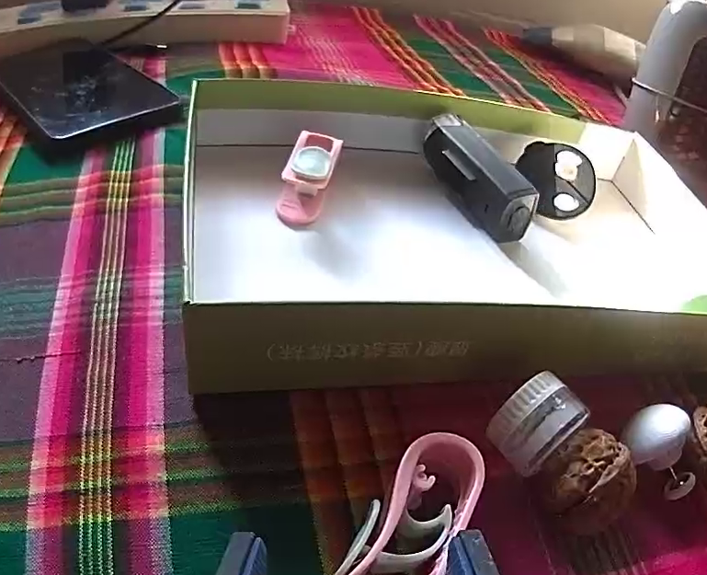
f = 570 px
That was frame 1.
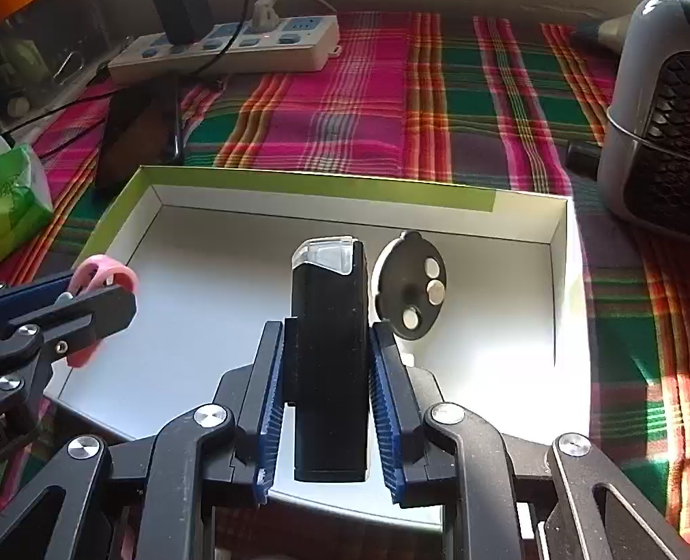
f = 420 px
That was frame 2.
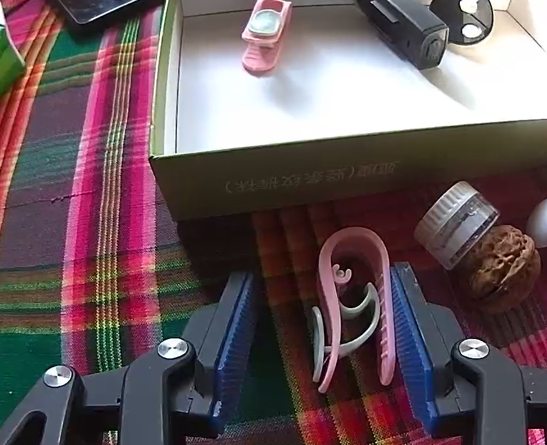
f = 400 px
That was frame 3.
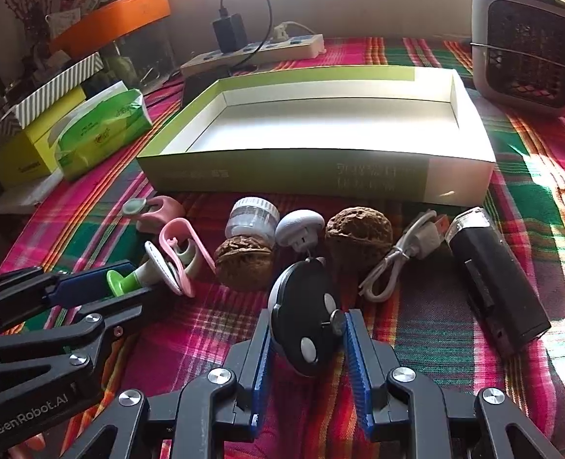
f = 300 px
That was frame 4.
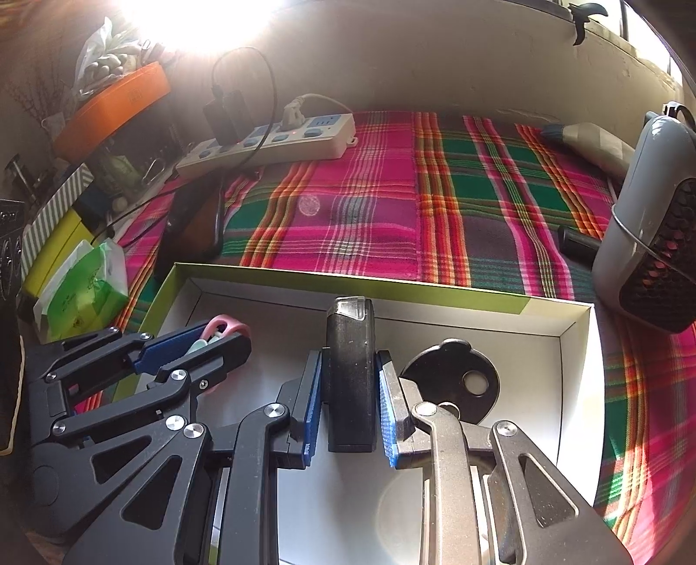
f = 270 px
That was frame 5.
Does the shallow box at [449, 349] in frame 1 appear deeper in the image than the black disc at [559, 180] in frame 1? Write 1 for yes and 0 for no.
0
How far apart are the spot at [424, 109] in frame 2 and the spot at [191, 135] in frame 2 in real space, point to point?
18.1 cm or so.
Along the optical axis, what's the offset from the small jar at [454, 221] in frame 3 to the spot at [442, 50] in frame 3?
The gap is 6.5 cm.
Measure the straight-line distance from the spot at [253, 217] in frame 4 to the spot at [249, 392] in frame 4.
The distance is about 9.3 cm.
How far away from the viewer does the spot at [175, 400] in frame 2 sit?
Estimated at 18.2 cm.
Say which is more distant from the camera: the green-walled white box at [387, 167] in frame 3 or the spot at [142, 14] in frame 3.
The more distant is the spot at [142, 14] in frame 3.
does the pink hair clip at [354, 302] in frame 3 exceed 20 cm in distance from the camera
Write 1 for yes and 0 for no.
0
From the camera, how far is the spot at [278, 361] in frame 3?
Looks like 12.0 cm.
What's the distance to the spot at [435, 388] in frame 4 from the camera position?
I'd estimate 6.6 cm.
